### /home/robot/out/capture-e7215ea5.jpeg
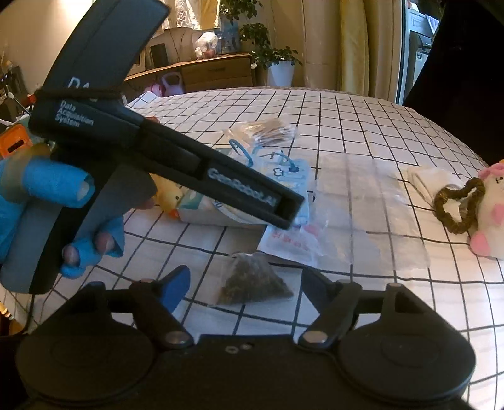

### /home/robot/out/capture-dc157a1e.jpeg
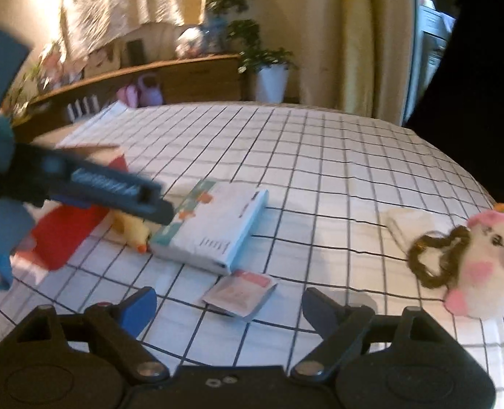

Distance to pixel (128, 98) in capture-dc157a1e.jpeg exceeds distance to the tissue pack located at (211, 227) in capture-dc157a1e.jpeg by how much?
Pixel (128, 98) in capture-dc157a1e.jpeg sits deeper in the scene than the tissue pack located at (211, 227) in capture-dc157a1e.jpeg, by 50.3 inches.
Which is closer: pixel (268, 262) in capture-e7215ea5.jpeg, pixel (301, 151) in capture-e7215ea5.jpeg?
In the comparison between pixel (268, 262) in capture-e7215ea5.jpeg and pixel (301, 151) in capture-e7215ea5.jpeg, the closer to the camera is pixel (268, 262) in capture-e7215ea5.jpeg.
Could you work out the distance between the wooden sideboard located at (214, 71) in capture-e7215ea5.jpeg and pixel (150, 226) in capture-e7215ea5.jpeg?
The wooden sideboard located at (214, 71) in capture-e7215ea5.jpeg and pixel (150, 226) in capture-e7215ea5.jpeg are 60.9 inches apart.
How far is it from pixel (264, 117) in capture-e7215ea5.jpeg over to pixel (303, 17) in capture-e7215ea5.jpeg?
Taking depth into account, pixel (264, 117) in capture-e7215ea5.jpeg and pixel (303, 17) in capture-e7215ea5.jpeg are 54.2 inches apart.
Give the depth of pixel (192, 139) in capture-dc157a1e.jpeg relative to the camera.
In camera coordinates, pixel (192, 139) in capture-dc157a1e.jpeg has a depth of 18.8 inches.
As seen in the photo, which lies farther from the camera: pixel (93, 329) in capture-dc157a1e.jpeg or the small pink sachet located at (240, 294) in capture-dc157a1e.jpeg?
Of pixel (93, 329) in capture-dc157a1e.jpeg and the small pink sachet located at (240, 294) in capture-dc157a1e.jpeg, the camera is farther from the small pink sachet located at (240, 294) in capture-dc157a1e.jpeg.
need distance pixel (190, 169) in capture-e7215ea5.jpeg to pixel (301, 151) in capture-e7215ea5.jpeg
The distance of pixel (190, 169) in capture-e7215ea5.jpeg from pixel (301, 151) in capture-e7215ea5.jpeg is about 9.9 inches.
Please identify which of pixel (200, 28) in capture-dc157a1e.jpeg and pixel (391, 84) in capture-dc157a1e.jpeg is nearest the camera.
Out of pixel (200, 28) in capture-dc157a1e.jpeg and pixel (391, 84) in capture-dc157a1e.jpeg, closest to the camera is pixel (391, 84) in capture-dc157a1e.jpeg.
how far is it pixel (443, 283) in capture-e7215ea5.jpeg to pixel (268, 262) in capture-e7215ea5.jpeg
From pixel (443, 283) in capture-e7215ea5.jpeg to pixel (268, 262) in capture-e7215ea5.jpeg it is 6.2 inches.
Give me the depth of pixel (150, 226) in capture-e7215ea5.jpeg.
As far as I can tell, pixel (150, 226) in capture-e7215ea5.jpeg is 8.6 inches from the camera.
